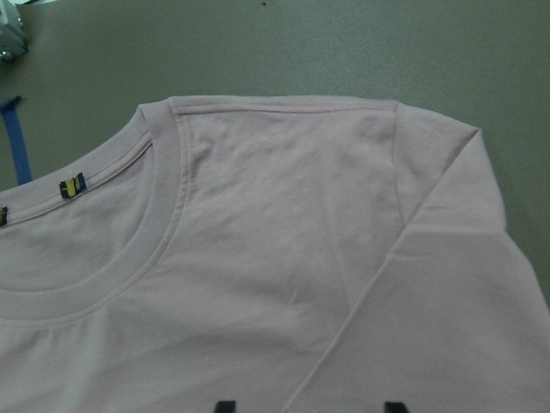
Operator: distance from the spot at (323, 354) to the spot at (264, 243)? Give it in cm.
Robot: approx. 6.4 centimetres
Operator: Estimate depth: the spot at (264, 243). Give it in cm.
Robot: approx. 21.4 centimetres
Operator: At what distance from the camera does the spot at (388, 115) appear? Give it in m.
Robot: approx. 0.217 metres
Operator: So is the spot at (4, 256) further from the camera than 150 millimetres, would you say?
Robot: yes
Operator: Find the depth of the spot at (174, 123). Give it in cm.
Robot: approx. 24.1 centimetres
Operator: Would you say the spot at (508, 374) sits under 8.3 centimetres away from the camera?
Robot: no
